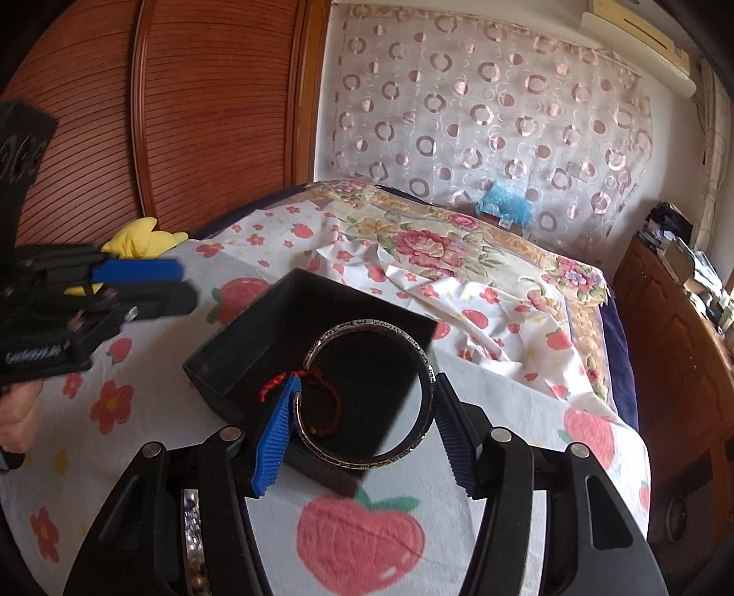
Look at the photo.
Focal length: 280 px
Q: Camera-to-point at (180, 115) range? Use a full sentence.
A: As far as I can tell, the point at (180, 115) is 57.2cm from the camera.
Q: Which of these two is further from the camera: the point at (143, 278), the point at (386, 191)? Use a full sentence.
A: Of the point at (143, 278) and the point at (386, 191), the more remote from the camera is the point at (386, 191).
Q: please estimate depth for the point at (403, 77)
Tell me briefly.
A: The depth at the point at (403, 77) is 141.4cm.
Q: What's the range from the camera to the point at (328, 154)? Use a full sentence.
A: As far as I can tell, the point at (328, 154) is 200.0cm from the camera.
Q: which is deeper the point at (314, 206) or the point at (187, 252)
Use a full sentence.
A: Between the point at (314, 206) and the point at (187, 252), the one lying at greater depth is the point at (314, 206).
